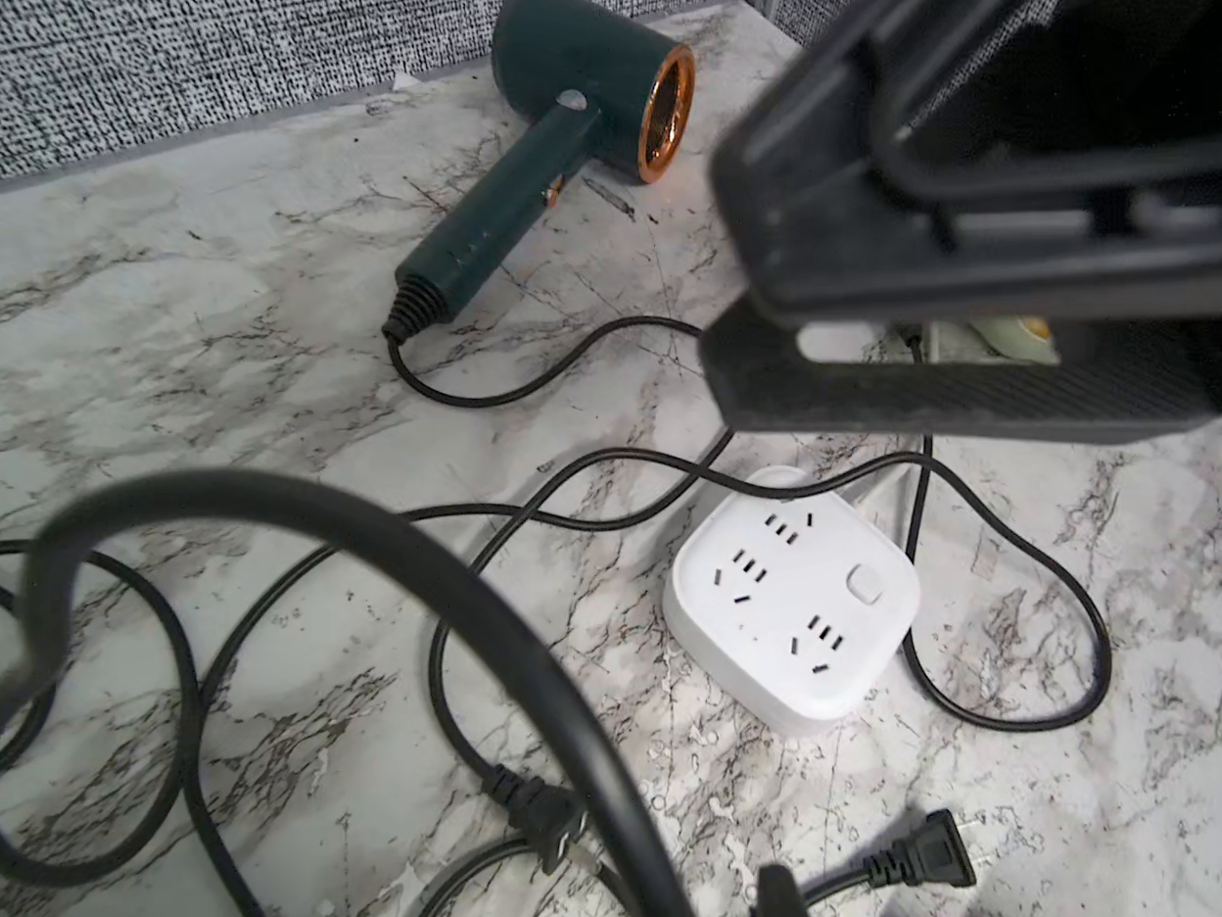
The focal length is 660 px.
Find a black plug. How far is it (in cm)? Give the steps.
Position in the image: (924, 857)
Opposite edges: (868, 882), (964, 843)
Size in pixels = sqrt((964 - 868)^2 + (882 - 843)^2) = 104 px
Actual size ≈ 4.0 cm
Depth = focal length * actual size / size in pixels = 660 * 4.0 / 104 = 25.4 cm
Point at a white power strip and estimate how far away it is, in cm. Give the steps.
Position in the image: (794, 592)
Opposite edges: (700, 525), (879, 672)
Size in pixels = sqrt((879 - 700)^2 + (672 - 525)^2) = 232 px
Actual size ≈ 9.4 cm
Depth = focal length * actual size / size in pixels = 660 * 9.4 / 232 = 26.7 cm
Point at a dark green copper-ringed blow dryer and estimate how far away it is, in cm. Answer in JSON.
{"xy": [598, 77], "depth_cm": 38.2}
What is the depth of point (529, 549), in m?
0.293
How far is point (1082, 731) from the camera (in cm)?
31.2
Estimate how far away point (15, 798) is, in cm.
21.0
